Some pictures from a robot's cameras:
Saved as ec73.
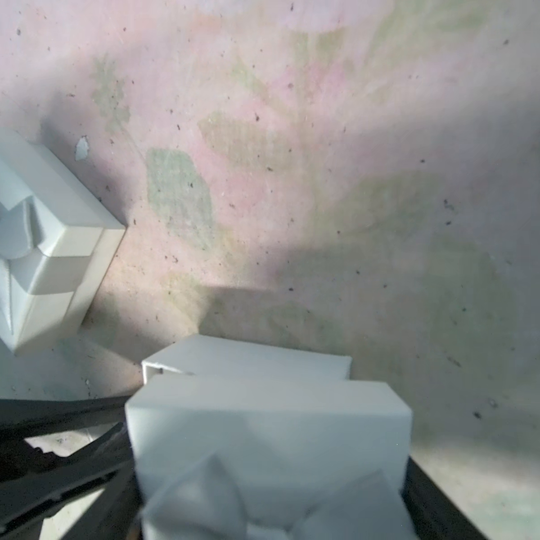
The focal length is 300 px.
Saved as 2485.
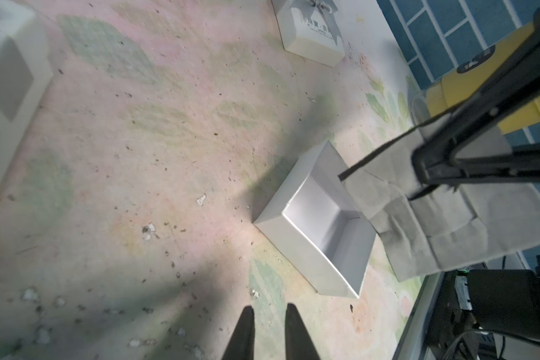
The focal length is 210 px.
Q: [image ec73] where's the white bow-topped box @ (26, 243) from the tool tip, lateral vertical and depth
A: Left: 9.5 cm, up: 4.6 cm, forward: 5.0 cm.
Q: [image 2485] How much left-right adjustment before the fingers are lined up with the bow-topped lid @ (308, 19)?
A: Right: 3.7 cm.
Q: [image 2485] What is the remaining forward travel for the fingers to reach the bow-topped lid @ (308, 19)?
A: 18.8 cm.
